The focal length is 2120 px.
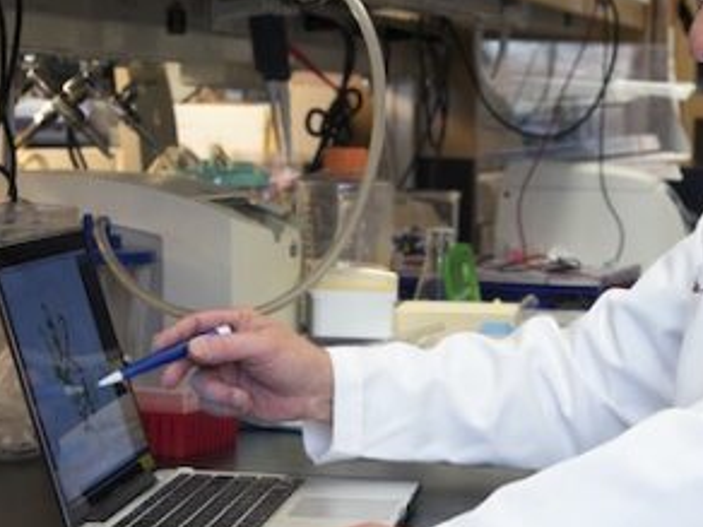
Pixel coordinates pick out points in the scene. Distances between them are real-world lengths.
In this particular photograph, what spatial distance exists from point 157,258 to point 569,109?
2.30 m

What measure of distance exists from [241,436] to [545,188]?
2088 millimetres

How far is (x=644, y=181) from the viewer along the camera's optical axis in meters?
4.35

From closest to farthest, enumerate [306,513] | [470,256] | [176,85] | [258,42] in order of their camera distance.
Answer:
[306,513] < [258,42] < [470,256] < [176,85]

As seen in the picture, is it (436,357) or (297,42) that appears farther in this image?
(297,42)

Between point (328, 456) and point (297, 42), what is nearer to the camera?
point (328, 456)

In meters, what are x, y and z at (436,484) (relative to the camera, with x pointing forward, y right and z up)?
(2.17, 0.09, -0.23)

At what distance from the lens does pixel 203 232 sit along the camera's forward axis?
8.10 ft

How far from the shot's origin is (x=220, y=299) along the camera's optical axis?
8.08 feet

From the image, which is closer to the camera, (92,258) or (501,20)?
(92,258)

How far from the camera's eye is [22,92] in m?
3.08

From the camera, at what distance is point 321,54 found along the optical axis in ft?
14.2

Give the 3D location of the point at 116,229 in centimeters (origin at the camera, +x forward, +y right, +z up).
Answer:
(248, -27, 4)

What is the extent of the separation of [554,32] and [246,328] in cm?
272

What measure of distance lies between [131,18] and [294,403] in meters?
1.09

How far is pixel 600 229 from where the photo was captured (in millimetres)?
4361

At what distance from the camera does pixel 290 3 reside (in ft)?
11.0

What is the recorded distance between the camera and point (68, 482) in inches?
69.5

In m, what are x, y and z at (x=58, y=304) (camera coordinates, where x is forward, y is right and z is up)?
(1.94, -0.27, -0.04)

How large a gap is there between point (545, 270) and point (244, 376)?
1.82 m

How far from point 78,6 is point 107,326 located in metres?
0.87

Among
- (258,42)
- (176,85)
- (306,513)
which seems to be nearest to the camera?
(306,513)

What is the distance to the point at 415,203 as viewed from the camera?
387 centimetres
